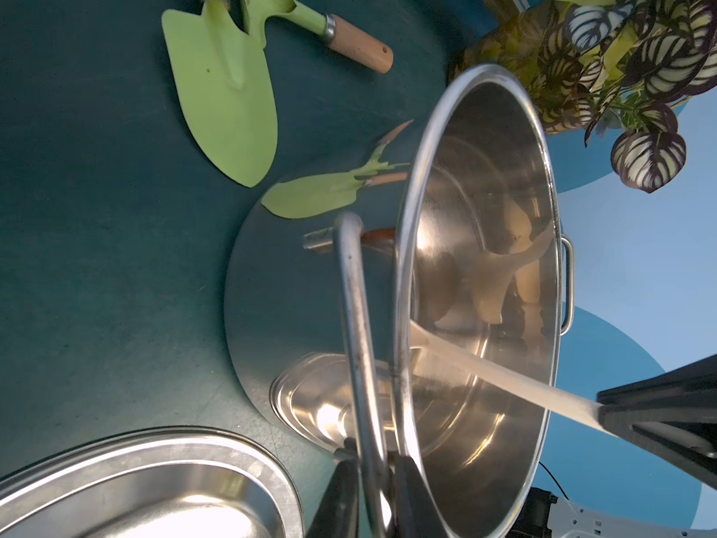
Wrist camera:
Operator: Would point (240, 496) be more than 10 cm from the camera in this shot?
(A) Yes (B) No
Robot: A
